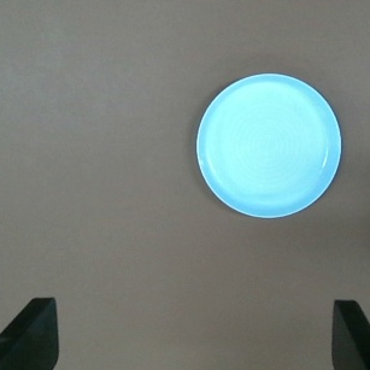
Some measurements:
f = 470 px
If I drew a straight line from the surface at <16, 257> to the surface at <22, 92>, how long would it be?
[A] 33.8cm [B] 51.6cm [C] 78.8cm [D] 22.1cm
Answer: D
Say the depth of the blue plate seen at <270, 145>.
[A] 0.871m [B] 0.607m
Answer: B
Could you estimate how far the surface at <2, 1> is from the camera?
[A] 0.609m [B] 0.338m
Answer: A
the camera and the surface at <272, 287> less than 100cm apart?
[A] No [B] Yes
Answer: B
